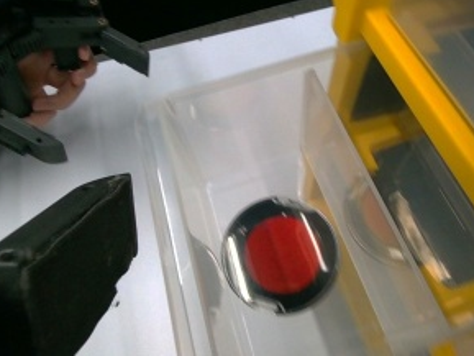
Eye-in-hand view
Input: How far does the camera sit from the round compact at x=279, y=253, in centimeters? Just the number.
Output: 18.6
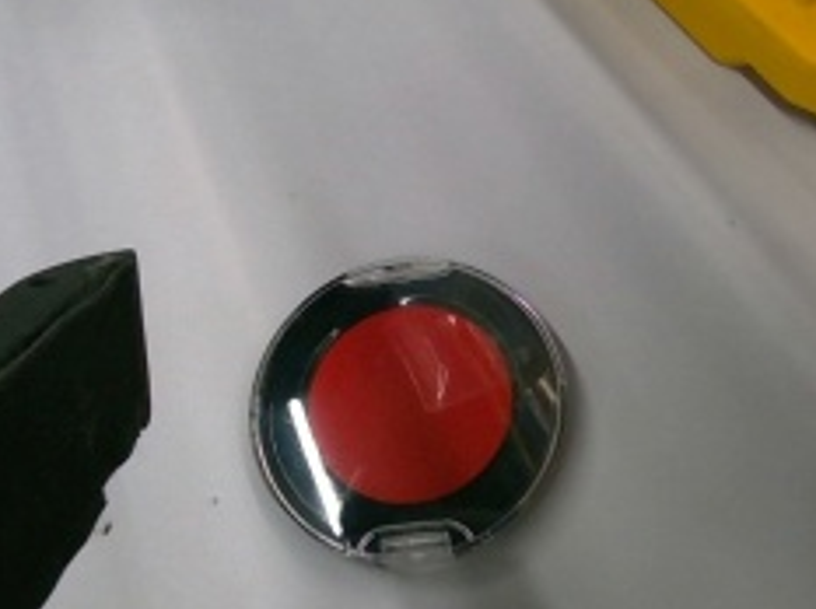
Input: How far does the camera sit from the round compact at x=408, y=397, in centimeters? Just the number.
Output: 14.9
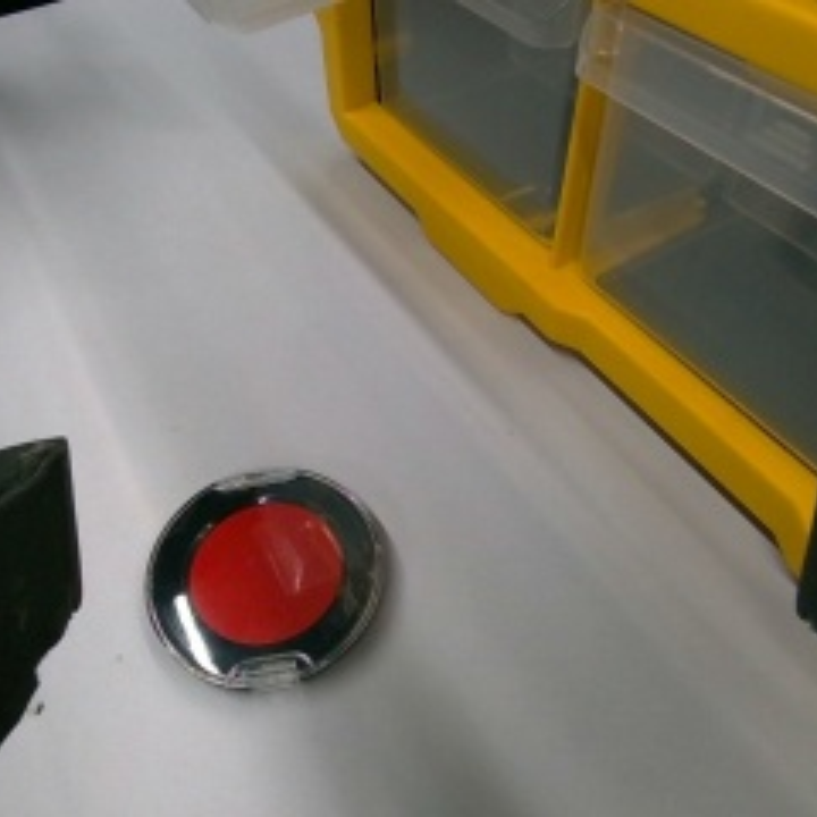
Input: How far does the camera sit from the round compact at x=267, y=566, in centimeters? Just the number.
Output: 19.3
